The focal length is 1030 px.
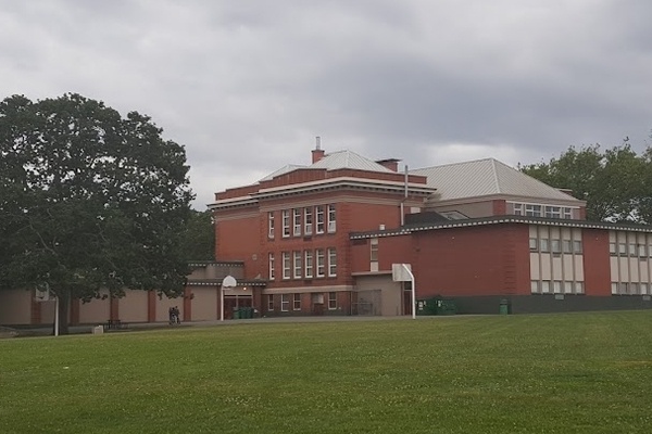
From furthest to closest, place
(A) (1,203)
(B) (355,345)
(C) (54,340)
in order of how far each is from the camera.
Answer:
1. (A) (1,203)
2. (C) (54,340)
3. (B) (355,345)

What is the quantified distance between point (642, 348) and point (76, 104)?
50794mm

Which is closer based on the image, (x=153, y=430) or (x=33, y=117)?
(x=153, y=430)

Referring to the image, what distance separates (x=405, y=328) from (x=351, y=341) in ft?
35.4

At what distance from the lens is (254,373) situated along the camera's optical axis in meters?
23.4

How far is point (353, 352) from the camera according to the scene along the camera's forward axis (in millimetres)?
28882

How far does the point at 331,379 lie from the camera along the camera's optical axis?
21537 mm

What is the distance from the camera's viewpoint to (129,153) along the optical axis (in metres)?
70.3

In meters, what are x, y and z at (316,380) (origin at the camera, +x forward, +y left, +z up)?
(21.45, 0.19, -3.40)

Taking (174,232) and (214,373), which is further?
(174,232)

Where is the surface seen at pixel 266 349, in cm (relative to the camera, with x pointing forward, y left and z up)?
(3129, 178, -403)

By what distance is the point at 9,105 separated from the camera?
2699 inches

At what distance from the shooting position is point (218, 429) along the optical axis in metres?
15.9

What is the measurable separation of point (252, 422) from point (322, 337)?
857 inches

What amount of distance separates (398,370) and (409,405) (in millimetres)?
5633

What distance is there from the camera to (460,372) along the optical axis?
71.3 feet

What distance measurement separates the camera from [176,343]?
124ft

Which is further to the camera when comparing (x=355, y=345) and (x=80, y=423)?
(x=355, y=345)

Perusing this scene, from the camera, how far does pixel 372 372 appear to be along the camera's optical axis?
2254 centimetres

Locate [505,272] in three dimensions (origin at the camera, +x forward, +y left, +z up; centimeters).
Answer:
(7905, -1387, -432)

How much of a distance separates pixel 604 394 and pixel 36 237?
177ft

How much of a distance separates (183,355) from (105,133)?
42.0m

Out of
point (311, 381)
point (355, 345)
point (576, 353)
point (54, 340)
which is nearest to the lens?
point (311, 381)
